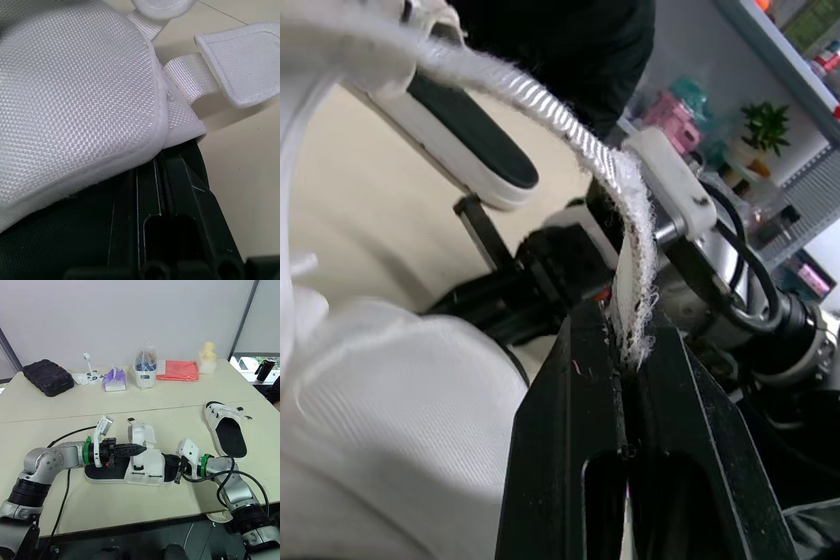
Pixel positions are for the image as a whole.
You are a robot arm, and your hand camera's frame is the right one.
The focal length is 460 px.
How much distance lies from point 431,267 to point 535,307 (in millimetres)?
93

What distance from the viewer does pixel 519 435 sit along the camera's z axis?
62 mm

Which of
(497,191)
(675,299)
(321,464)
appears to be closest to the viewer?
(321,464)

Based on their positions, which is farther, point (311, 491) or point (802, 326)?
point (802, 326)

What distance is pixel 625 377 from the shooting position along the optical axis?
71mm

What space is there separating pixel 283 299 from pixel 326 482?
0.04 metres

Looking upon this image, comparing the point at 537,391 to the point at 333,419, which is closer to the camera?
the point at 537,391

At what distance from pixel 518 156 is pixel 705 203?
0.840 feet

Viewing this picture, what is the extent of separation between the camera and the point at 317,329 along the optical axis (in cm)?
12.4

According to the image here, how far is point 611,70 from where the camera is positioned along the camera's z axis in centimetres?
82.4

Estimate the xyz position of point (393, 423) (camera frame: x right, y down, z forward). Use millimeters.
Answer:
(-41, 35, 113)

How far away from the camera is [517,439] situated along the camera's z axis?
62 millimetres

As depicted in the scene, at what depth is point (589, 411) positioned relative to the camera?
0.06m

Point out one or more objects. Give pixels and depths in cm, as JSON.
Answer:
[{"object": "white woven strap", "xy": [632, 221], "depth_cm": 7.1}]

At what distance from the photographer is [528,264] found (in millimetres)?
213

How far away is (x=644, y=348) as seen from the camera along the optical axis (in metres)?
0.07

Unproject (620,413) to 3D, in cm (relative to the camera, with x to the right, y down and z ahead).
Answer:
(0.8, 1.8, 6.2)

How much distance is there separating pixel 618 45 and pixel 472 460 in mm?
836
